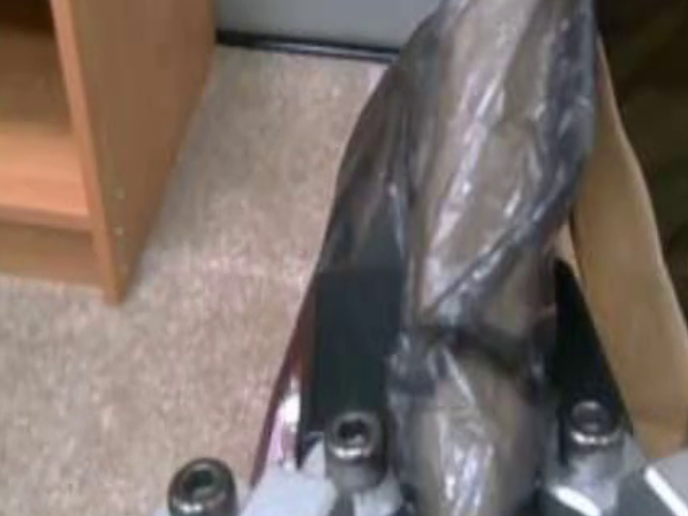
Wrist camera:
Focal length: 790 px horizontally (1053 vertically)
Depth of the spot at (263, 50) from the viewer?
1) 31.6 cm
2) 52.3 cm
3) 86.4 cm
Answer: 3
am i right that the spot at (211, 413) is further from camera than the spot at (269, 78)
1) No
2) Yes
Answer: 1
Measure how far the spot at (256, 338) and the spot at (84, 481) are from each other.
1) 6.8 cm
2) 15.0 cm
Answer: 2
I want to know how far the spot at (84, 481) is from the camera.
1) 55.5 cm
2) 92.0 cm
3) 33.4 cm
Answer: 1
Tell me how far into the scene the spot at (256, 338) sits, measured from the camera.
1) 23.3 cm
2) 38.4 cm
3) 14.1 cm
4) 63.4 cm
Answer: 4
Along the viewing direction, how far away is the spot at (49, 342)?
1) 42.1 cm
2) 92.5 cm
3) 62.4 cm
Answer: 3
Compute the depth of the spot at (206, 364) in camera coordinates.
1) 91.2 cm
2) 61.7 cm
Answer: 2
